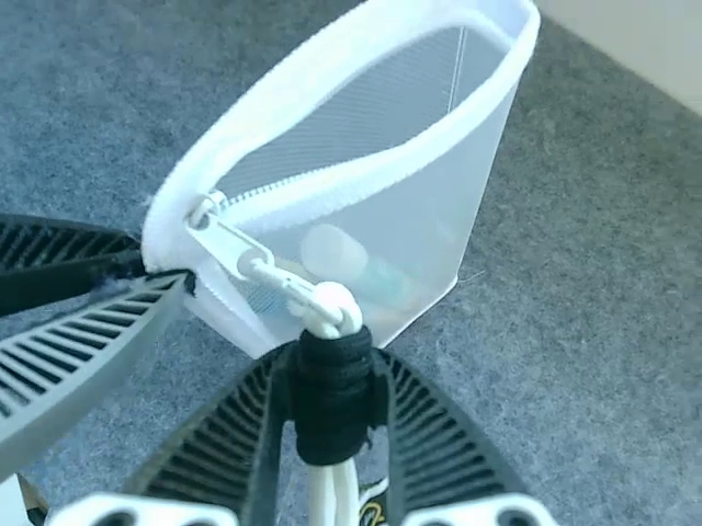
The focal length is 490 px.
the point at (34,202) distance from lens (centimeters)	33
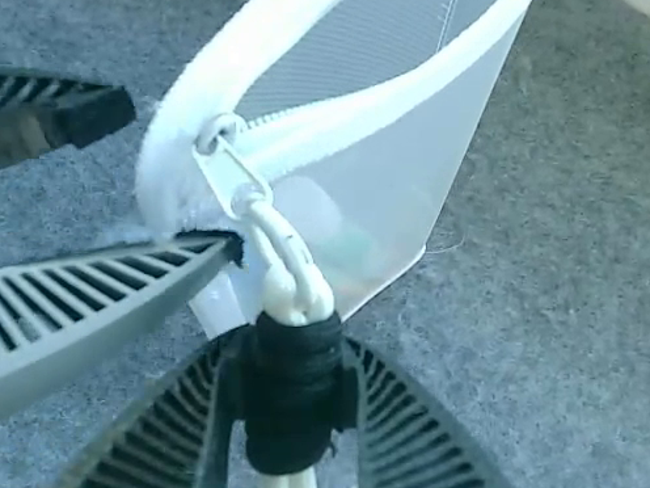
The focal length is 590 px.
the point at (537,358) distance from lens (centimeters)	32
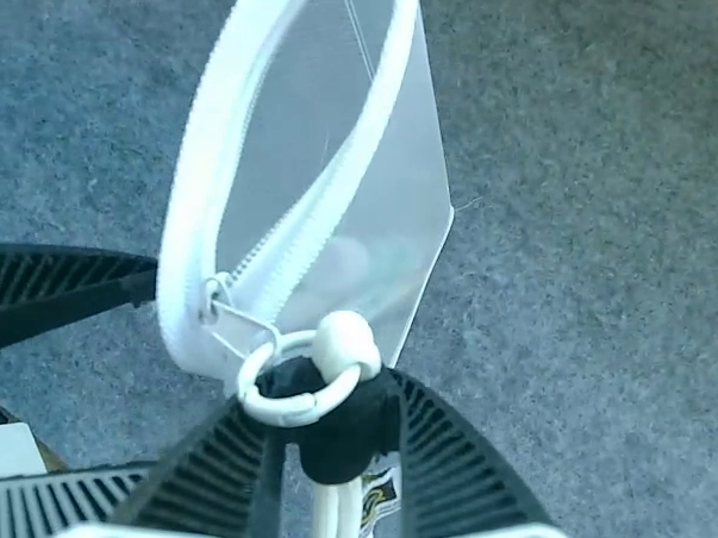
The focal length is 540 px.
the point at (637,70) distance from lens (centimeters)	36
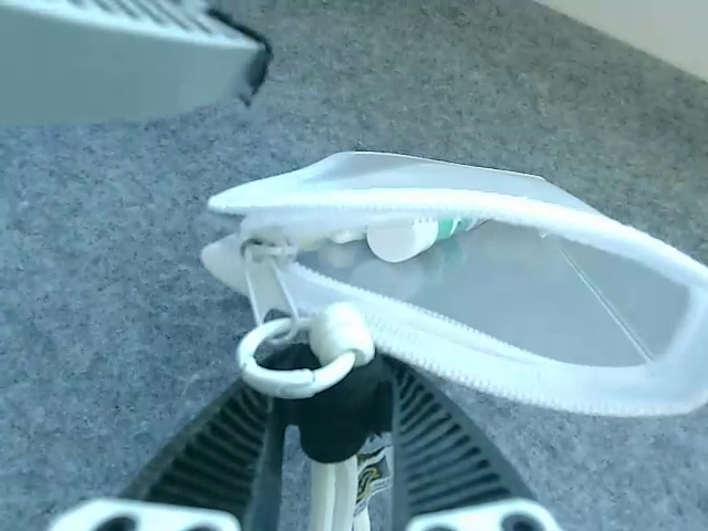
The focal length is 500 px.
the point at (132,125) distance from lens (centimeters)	32
